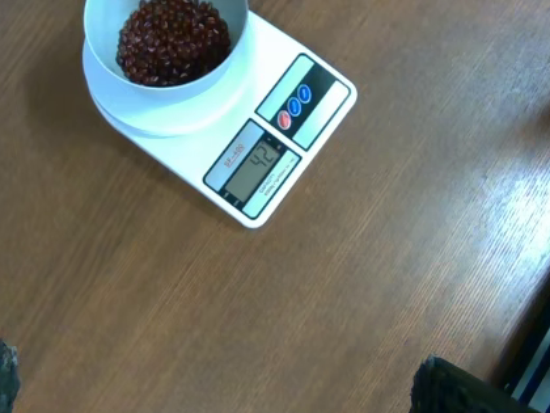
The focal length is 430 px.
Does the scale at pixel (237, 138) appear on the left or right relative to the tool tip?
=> Hmm, right.
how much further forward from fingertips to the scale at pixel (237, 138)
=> The scale at pixel (237, 138) is 11 inches ahead.
